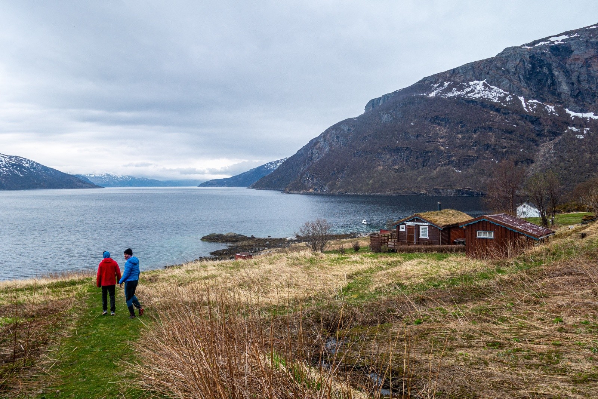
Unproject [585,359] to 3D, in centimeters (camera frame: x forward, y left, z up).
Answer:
(474, -453, -253)

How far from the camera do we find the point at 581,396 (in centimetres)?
392

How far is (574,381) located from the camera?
14.1 ft

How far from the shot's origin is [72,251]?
43.5 m

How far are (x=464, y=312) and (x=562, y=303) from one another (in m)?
2.00

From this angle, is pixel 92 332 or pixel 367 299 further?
pixel 367 299

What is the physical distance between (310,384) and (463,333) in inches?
176

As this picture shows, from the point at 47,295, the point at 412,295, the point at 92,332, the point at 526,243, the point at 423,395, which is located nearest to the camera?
the point at 423,395

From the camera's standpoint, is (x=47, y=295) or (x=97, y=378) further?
(x=47, y=295)

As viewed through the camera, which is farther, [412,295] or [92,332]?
[412,295]

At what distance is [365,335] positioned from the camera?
634 centimetres

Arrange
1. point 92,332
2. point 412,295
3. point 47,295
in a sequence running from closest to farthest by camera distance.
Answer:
point 92,332
point 412,295
point 47,295

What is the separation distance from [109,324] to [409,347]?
366 inches

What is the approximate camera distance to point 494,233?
2011 cm

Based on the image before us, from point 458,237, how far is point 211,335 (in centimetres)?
3419

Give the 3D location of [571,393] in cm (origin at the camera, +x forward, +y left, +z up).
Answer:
(399, -362, -258)

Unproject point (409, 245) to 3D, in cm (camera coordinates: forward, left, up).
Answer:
(3111, -1147, -477)

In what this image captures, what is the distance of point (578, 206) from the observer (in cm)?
5138

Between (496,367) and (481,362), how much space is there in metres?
0.24

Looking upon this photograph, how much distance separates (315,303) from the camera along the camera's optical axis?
9.60 meters

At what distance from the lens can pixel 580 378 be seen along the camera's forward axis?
4.32 m

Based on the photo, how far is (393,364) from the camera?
538 cm

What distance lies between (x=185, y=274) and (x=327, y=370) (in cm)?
1592
